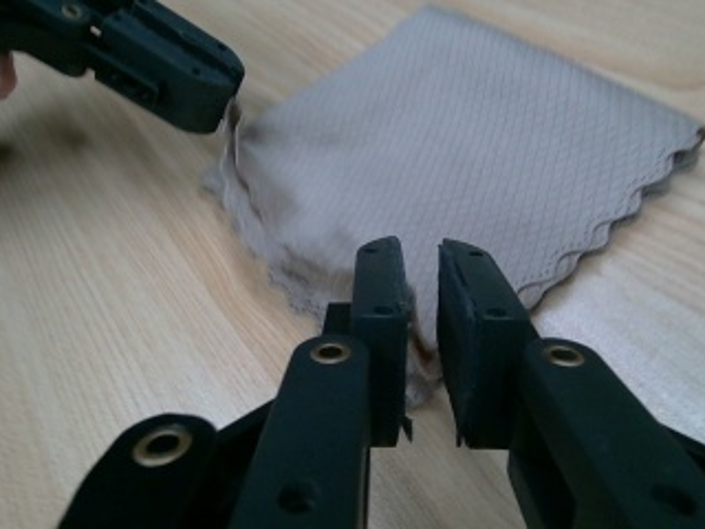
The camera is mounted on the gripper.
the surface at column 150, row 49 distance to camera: 147 millimetres
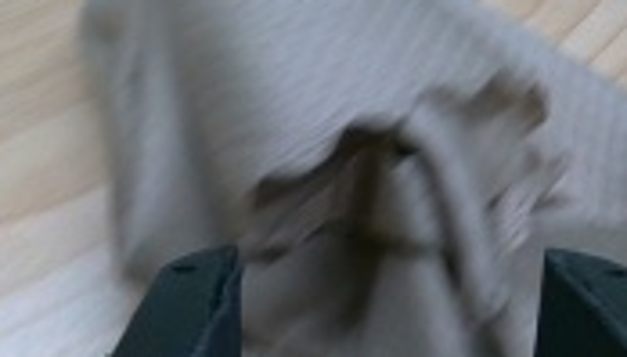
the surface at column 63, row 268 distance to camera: 138 millimetres
